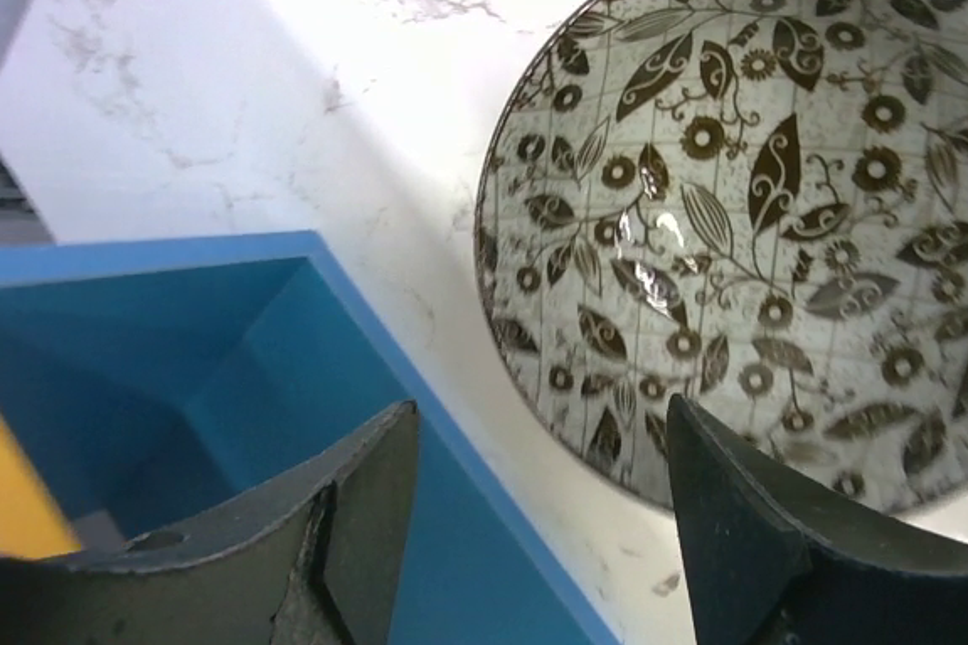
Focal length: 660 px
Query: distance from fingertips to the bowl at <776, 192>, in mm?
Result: 81
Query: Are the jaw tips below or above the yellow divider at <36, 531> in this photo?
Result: above
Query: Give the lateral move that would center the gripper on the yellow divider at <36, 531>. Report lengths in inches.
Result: left 4.0
